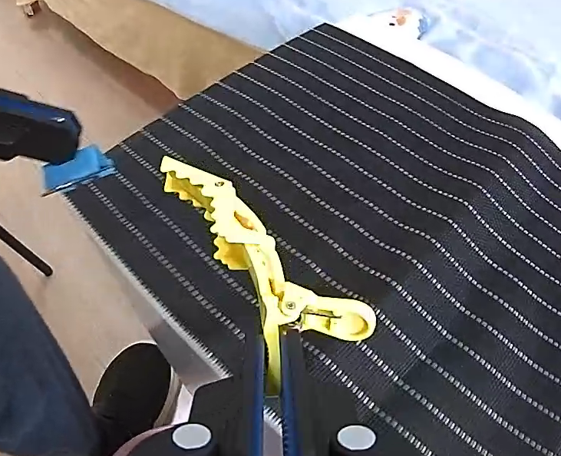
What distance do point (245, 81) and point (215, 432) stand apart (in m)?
0.343

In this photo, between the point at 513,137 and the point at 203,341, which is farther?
the point at 513,137

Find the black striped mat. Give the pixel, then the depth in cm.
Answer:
[458, 229], 28.7 cm

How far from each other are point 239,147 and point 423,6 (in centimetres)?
40.2

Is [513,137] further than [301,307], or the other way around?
[513,137]

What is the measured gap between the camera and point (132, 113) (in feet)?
3.557

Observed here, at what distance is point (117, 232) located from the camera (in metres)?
0.297

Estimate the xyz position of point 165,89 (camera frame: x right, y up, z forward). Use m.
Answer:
(-0.287, 0.348, 1.127)

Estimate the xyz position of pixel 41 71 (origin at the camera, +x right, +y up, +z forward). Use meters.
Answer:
(-0.708, 0.469, 1.223)

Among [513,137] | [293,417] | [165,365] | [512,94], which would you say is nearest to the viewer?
[293,417]

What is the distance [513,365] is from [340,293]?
0.110 m

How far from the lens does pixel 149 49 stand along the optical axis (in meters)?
0.869

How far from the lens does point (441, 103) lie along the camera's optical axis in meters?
0.367

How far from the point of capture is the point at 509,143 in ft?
1.084

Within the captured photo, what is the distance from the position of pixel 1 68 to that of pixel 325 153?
1.384 meters

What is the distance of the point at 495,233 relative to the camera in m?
0.288

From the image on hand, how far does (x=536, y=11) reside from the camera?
2.051 ft

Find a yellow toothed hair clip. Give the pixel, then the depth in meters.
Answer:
(240, 229), 0.146 meters

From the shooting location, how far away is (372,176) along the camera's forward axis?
12.55 inches
